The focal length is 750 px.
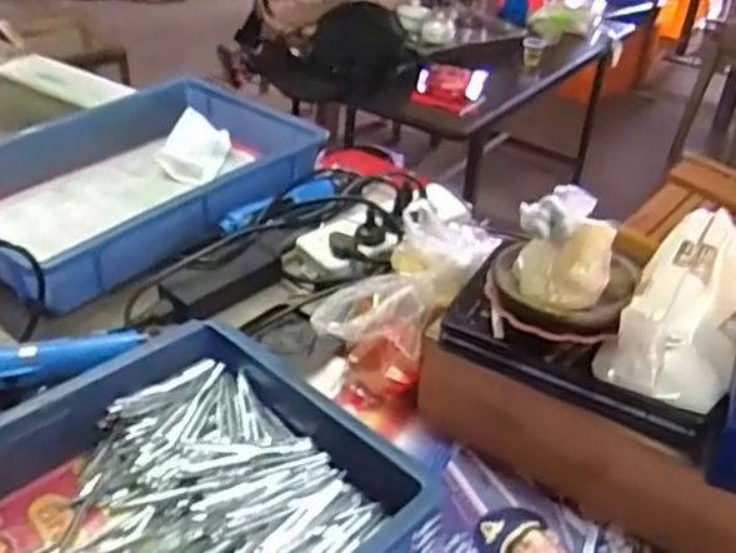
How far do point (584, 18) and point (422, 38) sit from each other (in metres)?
0.532

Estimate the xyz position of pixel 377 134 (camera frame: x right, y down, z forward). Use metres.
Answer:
(0.038, -0.528, 2.786)

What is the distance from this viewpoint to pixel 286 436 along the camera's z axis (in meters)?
0.628

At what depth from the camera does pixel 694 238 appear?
594mm

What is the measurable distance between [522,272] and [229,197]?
1.445ft

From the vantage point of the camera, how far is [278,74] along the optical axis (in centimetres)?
173.9

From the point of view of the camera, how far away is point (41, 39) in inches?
87.15

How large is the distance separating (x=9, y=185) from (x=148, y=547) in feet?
1.919

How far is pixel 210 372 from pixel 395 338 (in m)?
0.170

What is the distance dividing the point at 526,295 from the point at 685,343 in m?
0.128

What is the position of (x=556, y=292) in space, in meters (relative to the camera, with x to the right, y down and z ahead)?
(0.143, 0.012, 0.563)

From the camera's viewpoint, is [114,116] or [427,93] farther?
[427,93]

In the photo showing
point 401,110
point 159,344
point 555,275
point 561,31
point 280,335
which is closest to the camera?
point 555,275

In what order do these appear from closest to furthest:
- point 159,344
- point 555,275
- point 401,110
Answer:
point 555,275
point 159,344
point 401,110

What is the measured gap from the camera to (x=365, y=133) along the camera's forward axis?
2812mm

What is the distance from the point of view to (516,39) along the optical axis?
6.604 feet

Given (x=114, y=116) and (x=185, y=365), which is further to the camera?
(x=114, y=116)

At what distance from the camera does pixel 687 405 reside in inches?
21.56

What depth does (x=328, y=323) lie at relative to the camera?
0.678 meters

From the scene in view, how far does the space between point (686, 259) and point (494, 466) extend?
246mm

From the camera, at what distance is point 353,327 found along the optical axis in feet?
2.228

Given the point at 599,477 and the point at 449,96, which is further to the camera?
the point at 449,96

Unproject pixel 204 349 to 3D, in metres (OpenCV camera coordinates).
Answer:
(-0.149, 0.067, 0.687)
